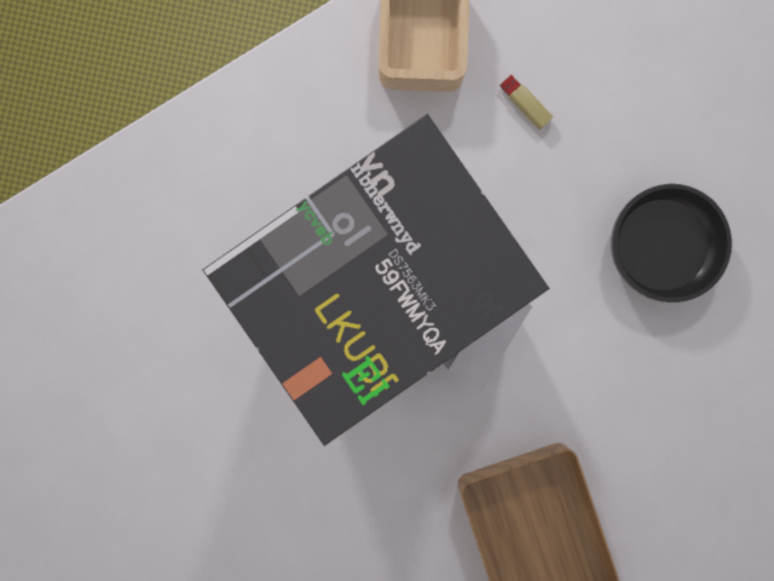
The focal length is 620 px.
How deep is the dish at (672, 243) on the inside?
1.6 cm

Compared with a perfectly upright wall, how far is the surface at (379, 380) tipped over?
90 deg

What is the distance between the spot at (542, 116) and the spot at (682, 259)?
15.7 cm

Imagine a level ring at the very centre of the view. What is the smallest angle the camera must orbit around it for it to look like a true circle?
1 deg

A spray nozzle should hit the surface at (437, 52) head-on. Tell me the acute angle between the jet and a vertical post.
0 deg

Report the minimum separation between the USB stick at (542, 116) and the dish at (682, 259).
8.7 cm

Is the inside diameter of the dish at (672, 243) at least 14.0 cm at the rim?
no

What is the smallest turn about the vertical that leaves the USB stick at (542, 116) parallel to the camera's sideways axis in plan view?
47 deg

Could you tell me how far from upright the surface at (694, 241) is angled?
90 deg

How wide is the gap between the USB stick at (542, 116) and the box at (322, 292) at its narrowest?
11.3 cm

